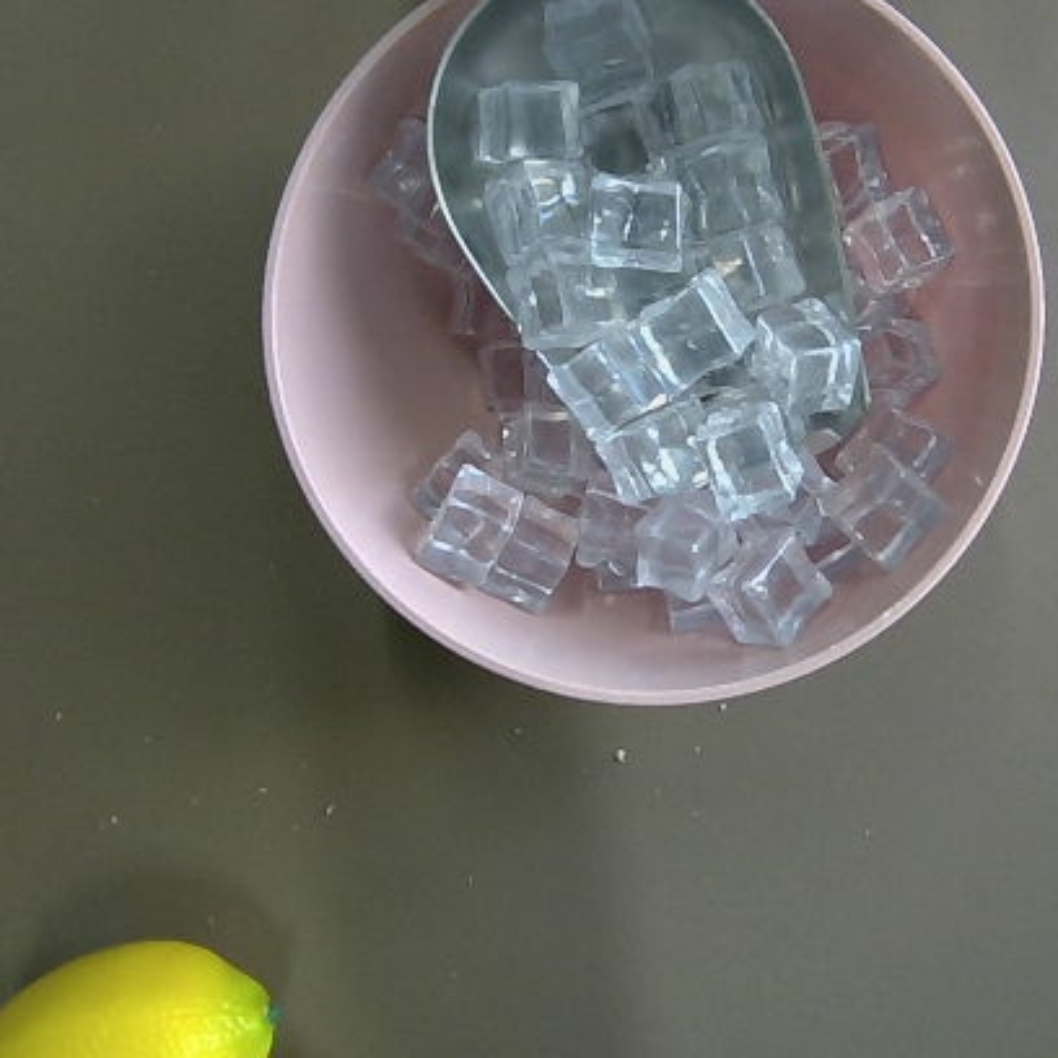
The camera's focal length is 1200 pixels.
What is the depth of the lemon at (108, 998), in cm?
35.0
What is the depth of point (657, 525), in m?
0.322
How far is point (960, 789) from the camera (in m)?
0.393
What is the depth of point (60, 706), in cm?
40.5
